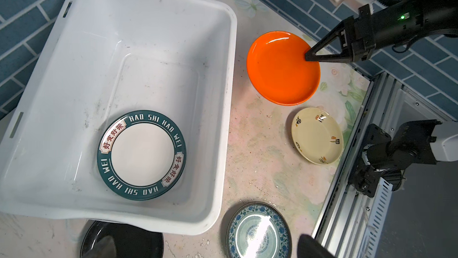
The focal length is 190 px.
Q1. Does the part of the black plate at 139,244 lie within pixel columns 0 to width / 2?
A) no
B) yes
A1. B)

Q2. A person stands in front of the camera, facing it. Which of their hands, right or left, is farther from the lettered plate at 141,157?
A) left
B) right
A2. A)

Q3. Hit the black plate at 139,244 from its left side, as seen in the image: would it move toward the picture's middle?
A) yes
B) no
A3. A)

